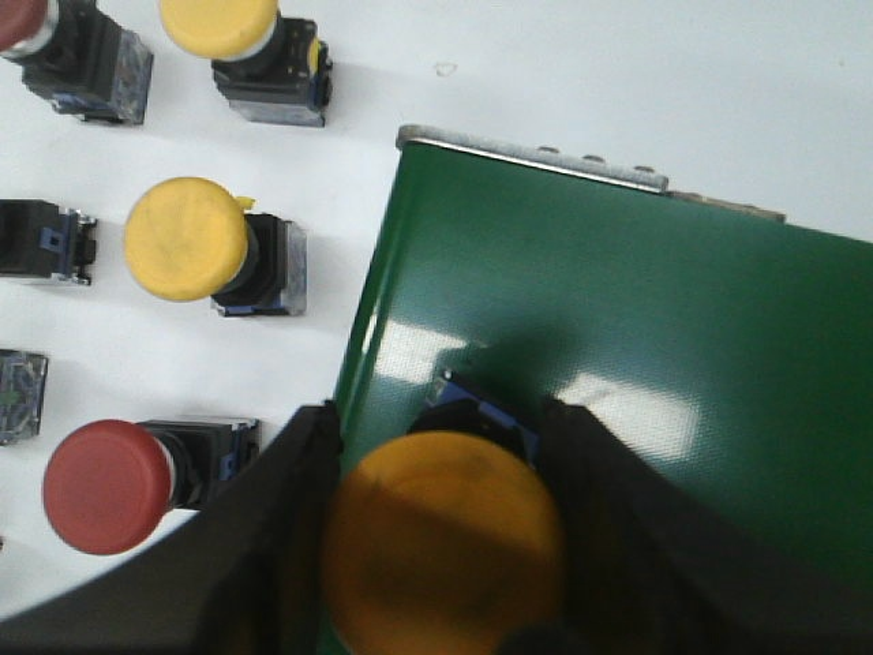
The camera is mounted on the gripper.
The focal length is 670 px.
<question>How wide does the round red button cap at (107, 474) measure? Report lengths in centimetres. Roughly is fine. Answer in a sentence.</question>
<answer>I'd estimate 4 centimetres.</answer>
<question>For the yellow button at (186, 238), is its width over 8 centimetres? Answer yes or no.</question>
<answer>no</answer>
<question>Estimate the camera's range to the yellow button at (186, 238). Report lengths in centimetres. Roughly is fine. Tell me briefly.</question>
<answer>About 20 centimetres from the camera.</answer>
